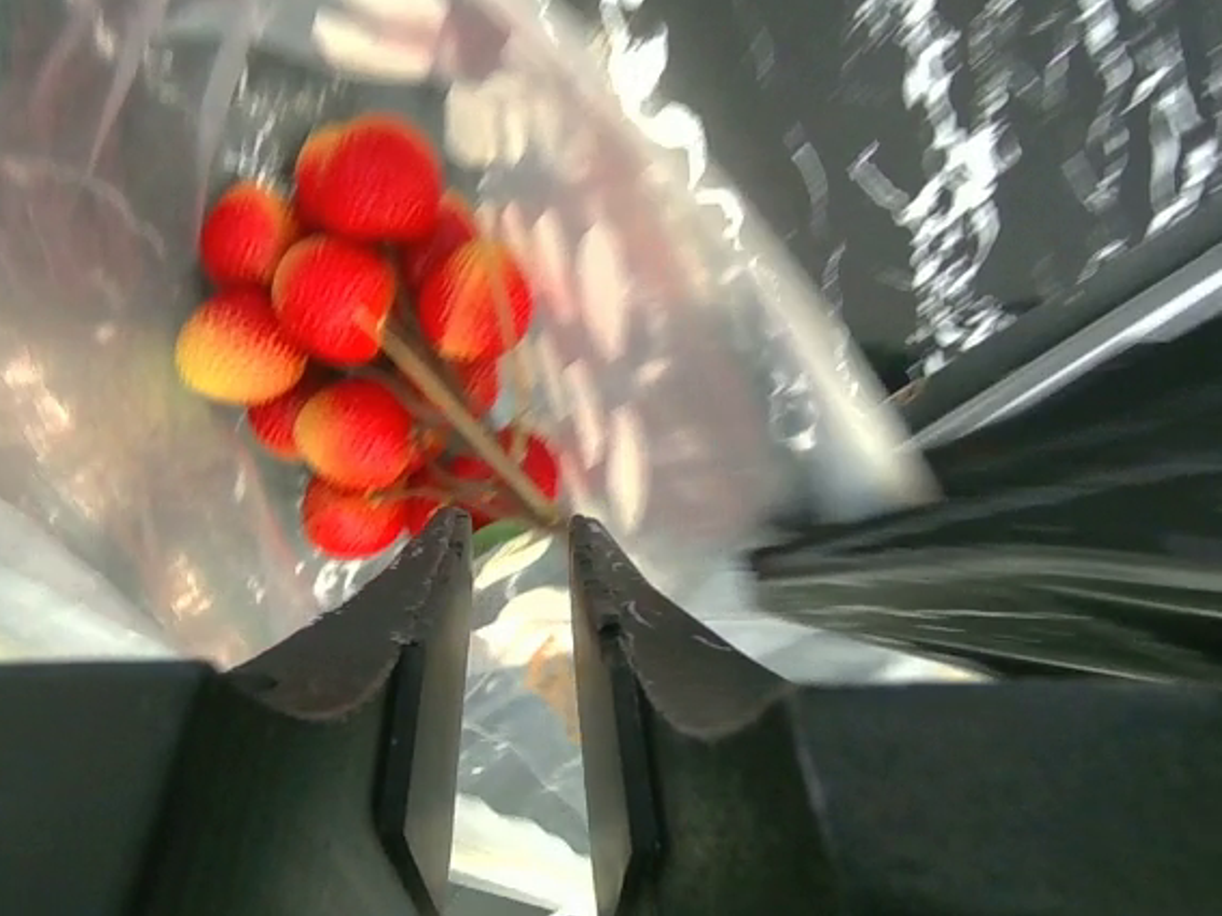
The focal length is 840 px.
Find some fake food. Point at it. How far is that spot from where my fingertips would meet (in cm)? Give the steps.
Where the fingertips would meet: pixel (524, 522), depth ≈ 14.9 cm
Fake food: pixel (360, 341), depth ≈ 25.8 cm
Forward = object depth - fingertip depth = 25.8 - 14.9 = 10.9 cm
Right of the fingertips ≈ -5.2 cm
Down from the fingertips ≈ -4.1 cm
Total distance = √(forward² + right² + down²) = √(10.9² + (-5.2)² + (-4.1)²) = 12.8 cm
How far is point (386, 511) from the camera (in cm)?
29.0
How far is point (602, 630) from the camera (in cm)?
9.0
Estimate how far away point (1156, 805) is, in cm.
3.1
